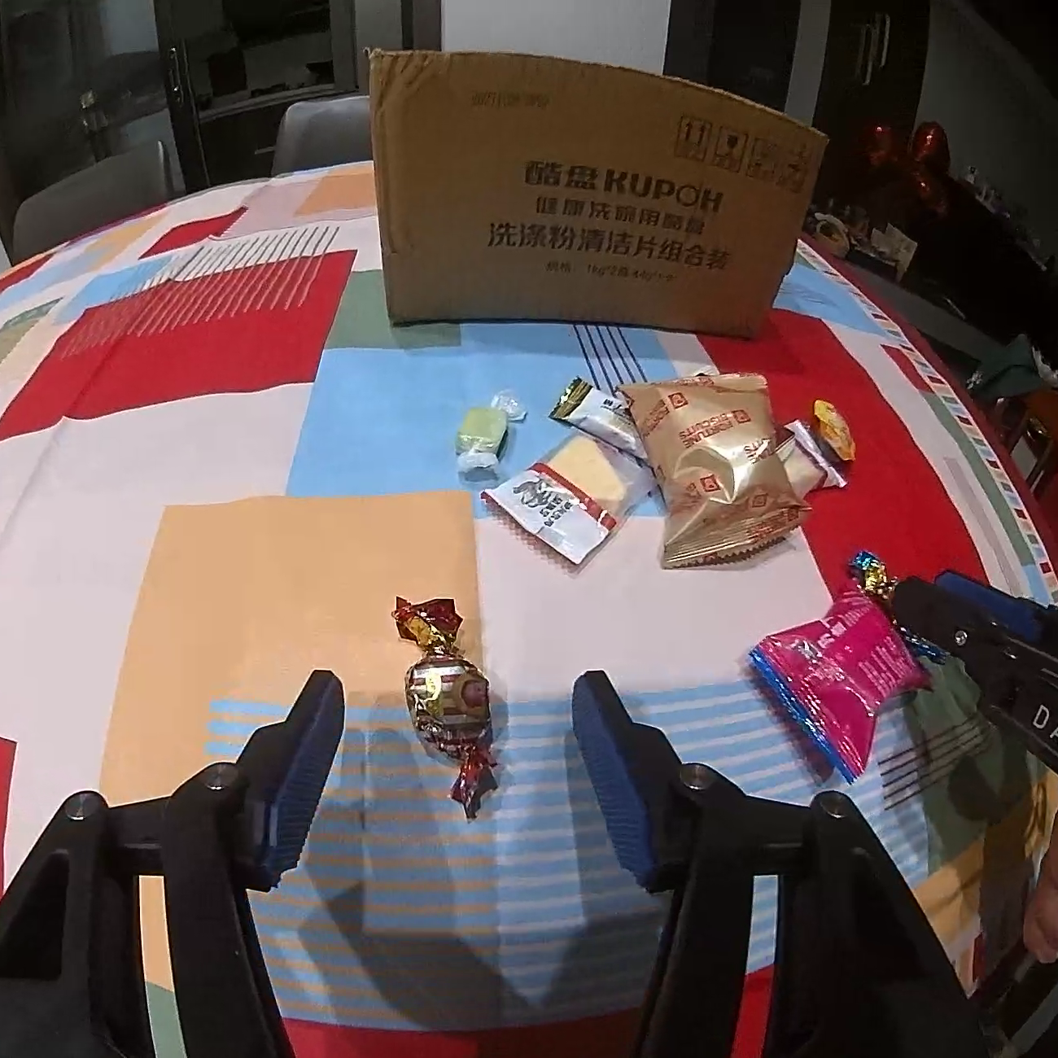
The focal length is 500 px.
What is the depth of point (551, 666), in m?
0.150
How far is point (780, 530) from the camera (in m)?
0.162
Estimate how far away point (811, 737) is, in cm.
12.1
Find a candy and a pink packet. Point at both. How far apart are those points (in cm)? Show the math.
Candy: pixel (447, 692), depth ~ 13.0 cm
Pink packet: pixel (831, 670), depth ~ 12.3 cm
Gap across the image ~ 12.1 cm
Depth gap = 13.0 - 12.3 = 0.7 cm
Straight-line distance = sqrt(gap across the image**2 + depth gap**2) = sqrt(12.1**2 + 0.7**2) = 12.1 cm
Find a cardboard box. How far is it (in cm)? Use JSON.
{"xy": [542, 189], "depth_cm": 18.5}
